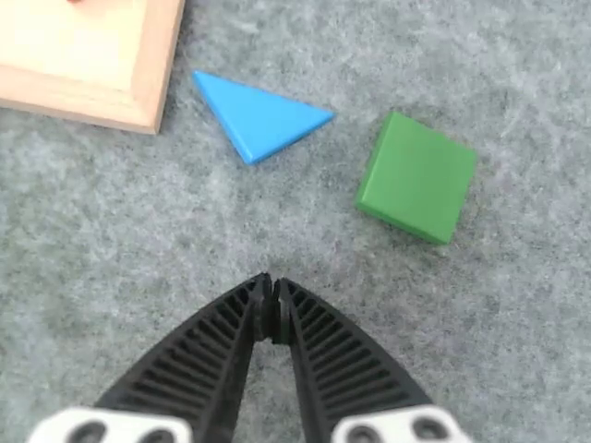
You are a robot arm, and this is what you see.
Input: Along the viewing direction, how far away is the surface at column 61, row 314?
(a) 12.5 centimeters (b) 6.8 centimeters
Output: (a) 12.5 centimeters
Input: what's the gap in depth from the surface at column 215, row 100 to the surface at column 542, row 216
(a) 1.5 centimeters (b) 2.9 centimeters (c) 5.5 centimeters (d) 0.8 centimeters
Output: (b) 2.9 centimeters
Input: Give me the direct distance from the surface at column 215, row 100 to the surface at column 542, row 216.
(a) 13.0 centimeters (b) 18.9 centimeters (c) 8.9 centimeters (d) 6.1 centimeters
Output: (a) 13.0 centimeters
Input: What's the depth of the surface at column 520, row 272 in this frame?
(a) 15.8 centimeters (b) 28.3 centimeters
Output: (a) 15.8 centimeters
